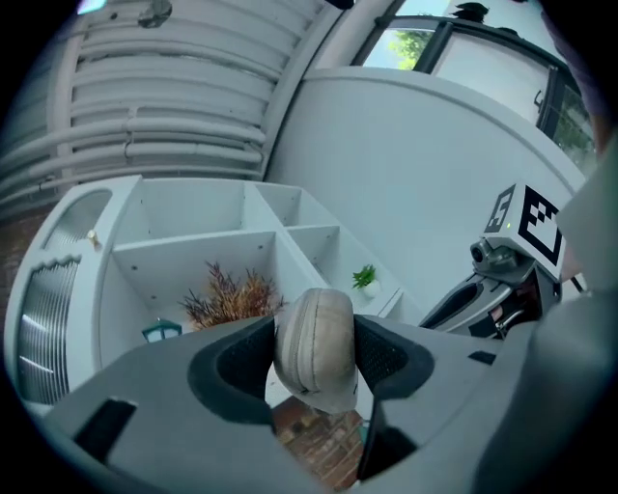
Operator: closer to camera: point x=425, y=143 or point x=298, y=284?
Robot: point x=298, y=284
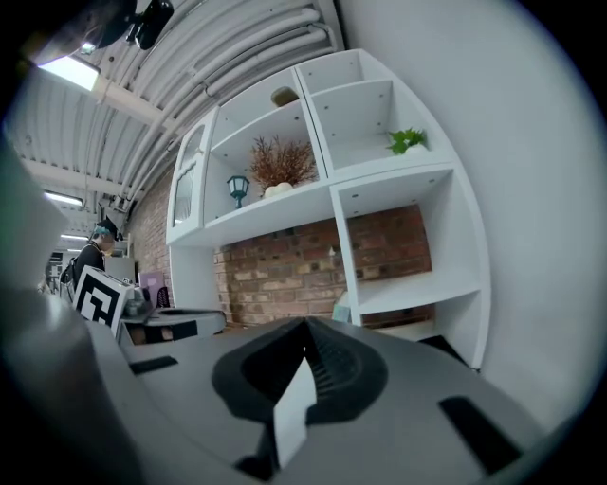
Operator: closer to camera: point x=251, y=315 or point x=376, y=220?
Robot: point x=376, y=220
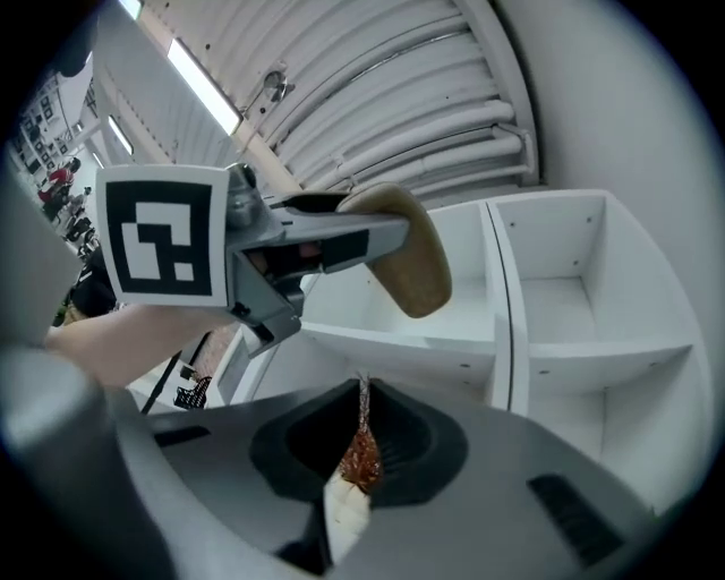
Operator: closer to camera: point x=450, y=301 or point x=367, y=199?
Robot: point x=367, y=199
